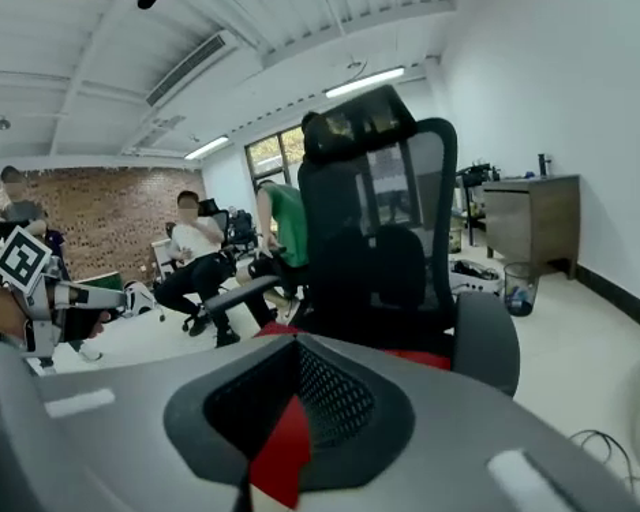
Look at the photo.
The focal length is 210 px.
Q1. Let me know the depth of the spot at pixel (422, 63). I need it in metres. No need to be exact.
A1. 2.45 m.

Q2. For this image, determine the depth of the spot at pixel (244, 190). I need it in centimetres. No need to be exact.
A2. 430 cm.

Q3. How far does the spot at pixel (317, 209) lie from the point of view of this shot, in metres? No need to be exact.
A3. 0.65 m.

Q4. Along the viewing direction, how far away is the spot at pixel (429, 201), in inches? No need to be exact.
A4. 18 in.

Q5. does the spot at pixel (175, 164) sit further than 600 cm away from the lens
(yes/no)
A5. No.

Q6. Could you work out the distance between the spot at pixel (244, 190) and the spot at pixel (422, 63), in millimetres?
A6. 4312 mm.

